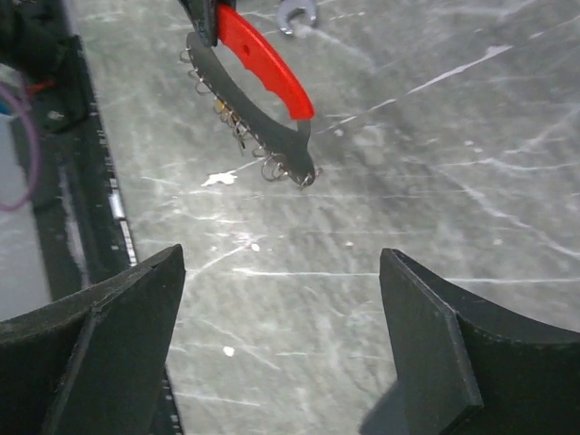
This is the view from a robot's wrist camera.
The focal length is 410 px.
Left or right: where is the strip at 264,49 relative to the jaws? It's left for the strip at 264,49.
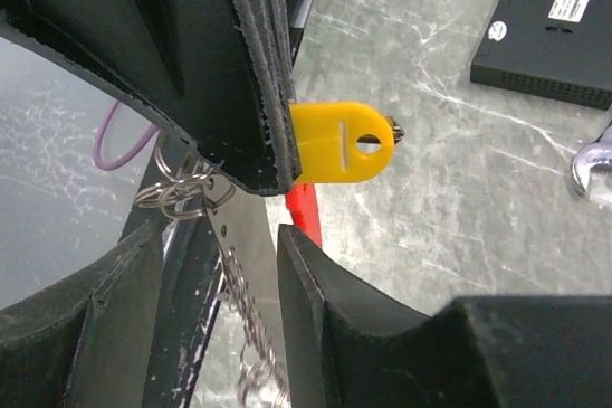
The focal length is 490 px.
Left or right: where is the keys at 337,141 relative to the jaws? It's right for the keys at 337,141.
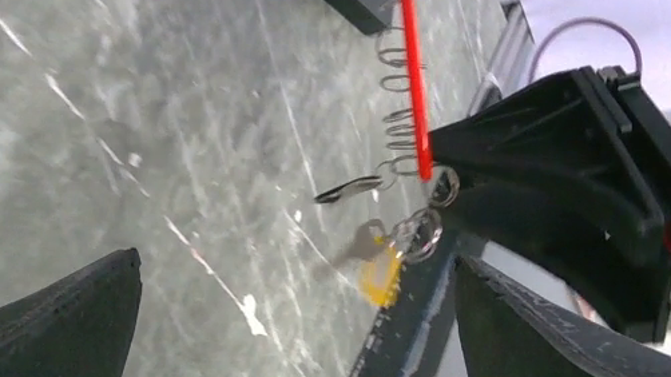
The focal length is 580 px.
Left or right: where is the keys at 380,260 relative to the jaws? It's right for the keys at 380,260.
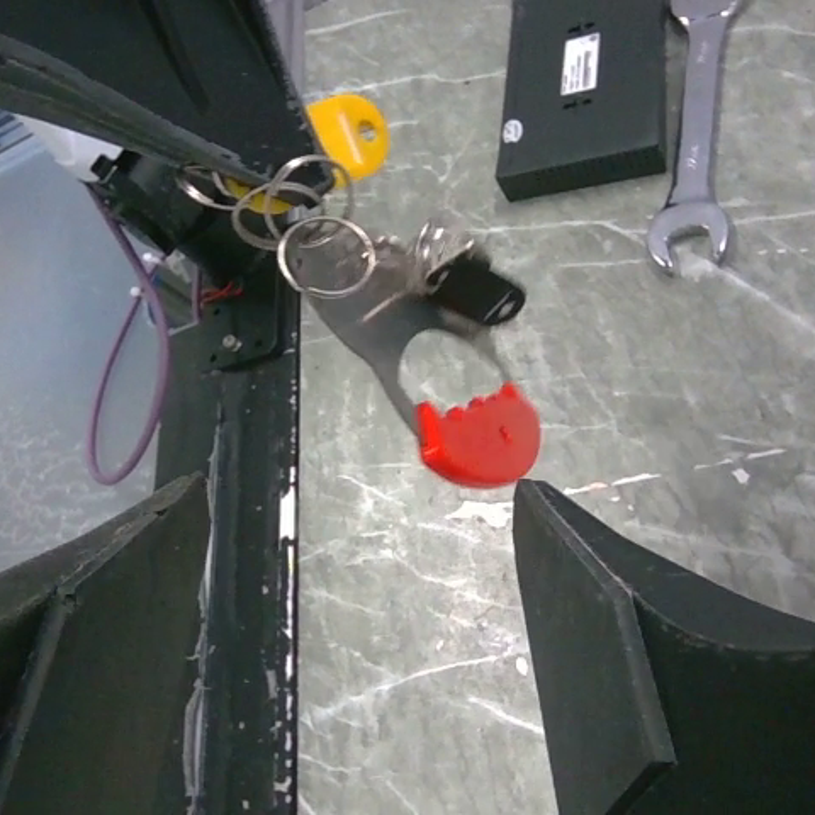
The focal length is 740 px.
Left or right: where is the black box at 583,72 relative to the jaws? It's right for the black box at 583,72.
